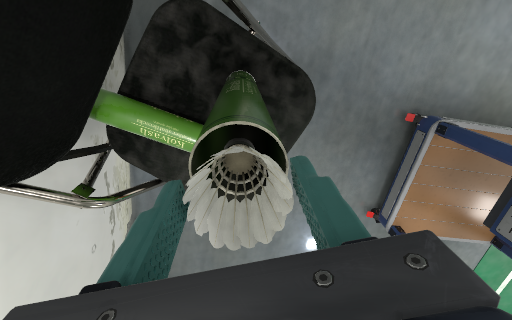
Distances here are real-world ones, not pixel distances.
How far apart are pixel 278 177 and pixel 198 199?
0.161 ft

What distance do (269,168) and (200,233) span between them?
0.06 m

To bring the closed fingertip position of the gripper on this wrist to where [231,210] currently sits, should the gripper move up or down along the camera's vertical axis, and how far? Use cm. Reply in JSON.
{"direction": "down", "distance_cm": 2.0}

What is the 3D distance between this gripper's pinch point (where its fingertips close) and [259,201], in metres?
0.02

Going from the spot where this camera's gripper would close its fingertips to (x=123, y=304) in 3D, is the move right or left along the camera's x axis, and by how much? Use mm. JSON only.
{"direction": "left", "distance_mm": 21}

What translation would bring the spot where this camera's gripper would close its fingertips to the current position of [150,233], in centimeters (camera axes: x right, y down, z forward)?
(-3.4, 1.7, -4.7)

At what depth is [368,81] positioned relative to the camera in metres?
1.02

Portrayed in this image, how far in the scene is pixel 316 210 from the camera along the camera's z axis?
9.8cm

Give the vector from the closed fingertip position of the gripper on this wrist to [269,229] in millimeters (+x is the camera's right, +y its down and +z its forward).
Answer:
(19, 28, -5)

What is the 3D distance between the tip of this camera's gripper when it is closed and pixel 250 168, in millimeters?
39

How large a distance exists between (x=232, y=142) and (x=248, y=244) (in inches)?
2.98

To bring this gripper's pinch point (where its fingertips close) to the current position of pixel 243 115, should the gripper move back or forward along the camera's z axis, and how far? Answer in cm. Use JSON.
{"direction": "forward", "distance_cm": 2.2}

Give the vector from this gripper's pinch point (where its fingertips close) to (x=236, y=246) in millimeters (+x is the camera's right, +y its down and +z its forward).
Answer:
(-1, 37, -6)

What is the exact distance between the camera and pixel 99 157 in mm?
598

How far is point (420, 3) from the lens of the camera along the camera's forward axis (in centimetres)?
91.8

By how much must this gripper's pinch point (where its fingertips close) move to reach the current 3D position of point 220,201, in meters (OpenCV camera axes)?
(-0.013, 0.014, 0.012)

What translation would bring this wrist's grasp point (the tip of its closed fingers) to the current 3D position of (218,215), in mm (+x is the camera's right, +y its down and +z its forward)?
(-13, 21, 5)

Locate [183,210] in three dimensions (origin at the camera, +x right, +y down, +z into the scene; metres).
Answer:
(-0.042, 0.029, 0.142)

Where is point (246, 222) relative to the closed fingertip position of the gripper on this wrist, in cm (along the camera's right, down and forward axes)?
(0.5, 2.6, 0.6)

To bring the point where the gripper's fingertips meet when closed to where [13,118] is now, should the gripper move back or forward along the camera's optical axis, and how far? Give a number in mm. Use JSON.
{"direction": "forward", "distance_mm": 172}
